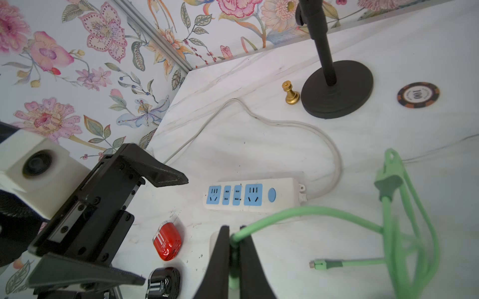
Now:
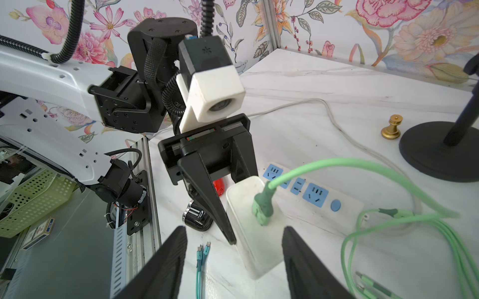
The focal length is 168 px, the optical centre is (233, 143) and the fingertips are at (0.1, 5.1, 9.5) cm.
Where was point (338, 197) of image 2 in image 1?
[271, 184]
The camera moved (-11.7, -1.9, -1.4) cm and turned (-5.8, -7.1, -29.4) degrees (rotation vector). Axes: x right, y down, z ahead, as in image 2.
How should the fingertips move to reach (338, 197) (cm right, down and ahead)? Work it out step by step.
In image 1: (271, 184)
Lens distortion: small
Corrected for the turn = (271, 184) rotated by (5.8, 7.1, 29.4) degrees = (270, 186)
Disparity in x = 270 - 338 = -68 px
Pixels from centre = 270 - 233 = 37 px
Depth = (focal length * move right - pixels from centre * move ahead) / disparity = (168 * (-11.7) - 37 * (-1.4)) / (-68) = (-1965.6 - (-51.8)) / (-68) = -1913.8 / (-68) = 28.1 cm
Right of the camera ≈ 17.6 cm
Down from the camera ≈ 8.5 cm
From the fingertips = (right, down, depth) - fingertips = (17.6, 8.5, 28.1) - (0.1, 5.1, 9.5) = (17.5, 3.4, 18.6) cm
If I closed now, would that point be between the fingertips? no
